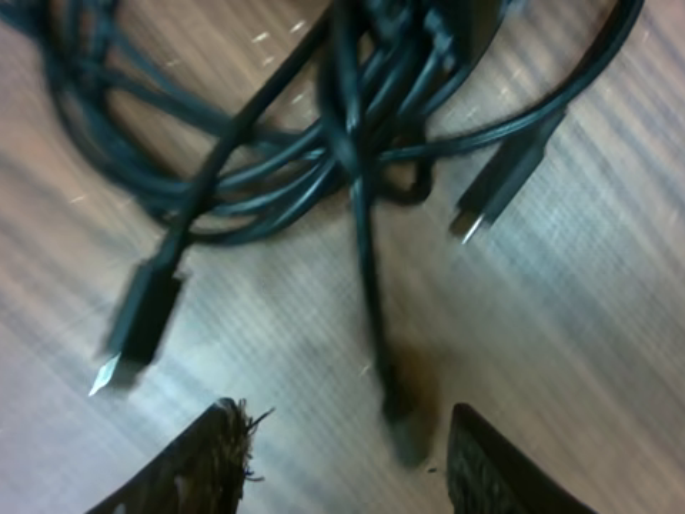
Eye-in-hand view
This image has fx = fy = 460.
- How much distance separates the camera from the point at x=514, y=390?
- It's about 12.7 centimetres away.
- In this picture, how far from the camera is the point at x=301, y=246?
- Looks like 13.3 centimetres.
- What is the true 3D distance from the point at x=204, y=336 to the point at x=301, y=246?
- About 4.1 centimetres apart.
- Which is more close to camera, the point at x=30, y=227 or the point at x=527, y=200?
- The point at x=527, y=200 is closest.
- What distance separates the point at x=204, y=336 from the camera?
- I'd say 14.0 centimetres.
